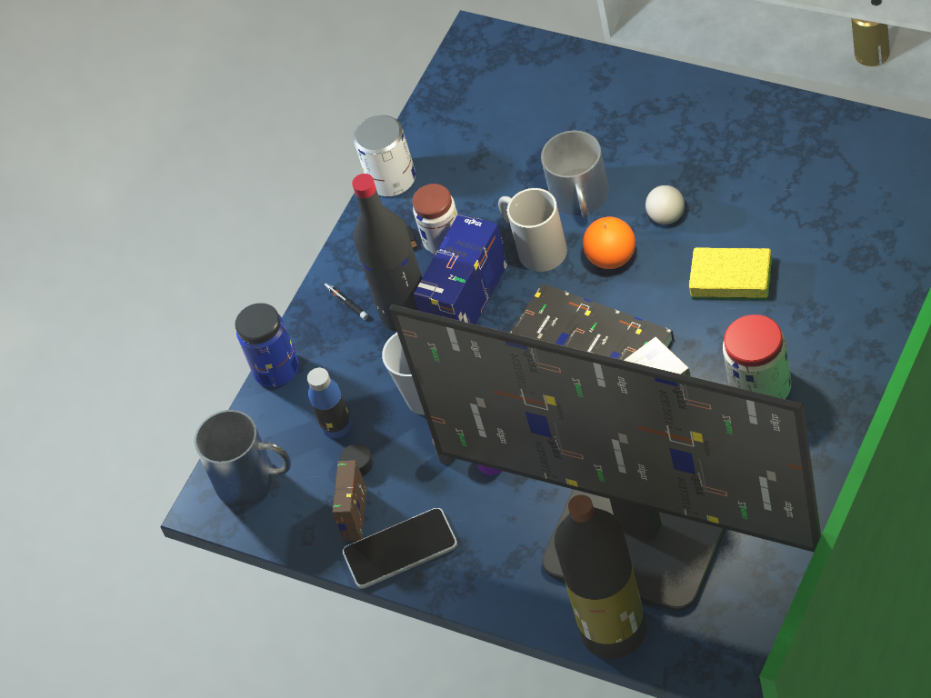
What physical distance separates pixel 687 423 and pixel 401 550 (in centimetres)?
54.5

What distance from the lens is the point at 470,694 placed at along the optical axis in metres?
4.568

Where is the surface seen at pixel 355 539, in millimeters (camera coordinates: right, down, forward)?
(-150, 261, 3762)

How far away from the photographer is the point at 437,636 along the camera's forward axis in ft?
15.235

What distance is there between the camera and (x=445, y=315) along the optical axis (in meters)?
3.880

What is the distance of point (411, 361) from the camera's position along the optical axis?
3514 millimetres

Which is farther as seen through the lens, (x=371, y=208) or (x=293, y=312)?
(x=293, y=312)

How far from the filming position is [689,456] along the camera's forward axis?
135.03 inches

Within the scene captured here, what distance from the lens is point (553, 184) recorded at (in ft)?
13.081

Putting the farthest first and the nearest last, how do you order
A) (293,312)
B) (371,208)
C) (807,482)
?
1. (293,312)
2. (371,208)
3. (807,482)

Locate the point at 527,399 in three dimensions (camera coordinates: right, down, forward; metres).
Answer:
(0.079, 0.064, 3.474)

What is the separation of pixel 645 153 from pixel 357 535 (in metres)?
0.756

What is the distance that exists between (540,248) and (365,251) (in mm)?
275

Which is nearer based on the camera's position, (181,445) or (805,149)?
(805,149)

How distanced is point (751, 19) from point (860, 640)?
6.184 ft

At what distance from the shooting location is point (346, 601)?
471.6cm

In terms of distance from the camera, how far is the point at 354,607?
15.440ft
